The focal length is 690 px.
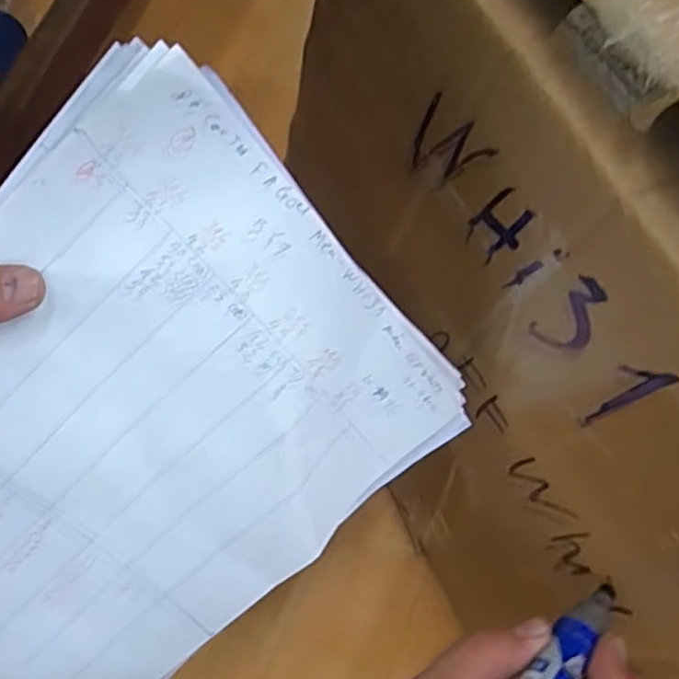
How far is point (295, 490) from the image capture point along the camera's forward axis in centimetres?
31.6

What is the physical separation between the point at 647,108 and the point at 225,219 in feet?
0.47

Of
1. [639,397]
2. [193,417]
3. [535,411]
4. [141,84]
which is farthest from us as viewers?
[535,411]

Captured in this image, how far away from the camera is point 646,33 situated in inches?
9.26

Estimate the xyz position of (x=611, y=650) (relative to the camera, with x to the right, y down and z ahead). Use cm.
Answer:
(10.6, 12.5, 29.3)

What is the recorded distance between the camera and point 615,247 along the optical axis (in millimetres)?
255

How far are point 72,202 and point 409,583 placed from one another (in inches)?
15.37

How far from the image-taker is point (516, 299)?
0.31 meters

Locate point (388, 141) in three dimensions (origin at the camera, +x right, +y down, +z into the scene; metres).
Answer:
(0.020, -0.094, 0.348)

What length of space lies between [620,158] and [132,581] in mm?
263

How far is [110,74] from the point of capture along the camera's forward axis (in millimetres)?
242

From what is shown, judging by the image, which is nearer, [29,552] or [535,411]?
[29,552]

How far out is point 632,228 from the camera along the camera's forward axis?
0.812 feet

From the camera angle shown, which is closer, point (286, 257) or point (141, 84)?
point (141, 84)

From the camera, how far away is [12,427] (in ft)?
0.89

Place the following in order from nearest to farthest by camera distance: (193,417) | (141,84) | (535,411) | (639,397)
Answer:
(141,84), (639,397), (193,417), (535,411)

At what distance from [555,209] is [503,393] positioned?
0.341 feet

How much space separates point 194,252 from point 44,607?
0.18 meters

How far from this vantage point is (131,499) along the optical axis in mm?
299

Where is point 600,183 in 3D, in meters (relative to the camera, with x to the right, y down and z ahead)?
(0.082, -0.049, 0.247)

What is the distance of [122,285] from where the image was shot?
0.27m

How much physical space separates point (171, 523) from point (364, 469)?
9.6 cm

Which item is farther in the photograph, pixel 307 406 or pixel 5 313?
pixel 307 406
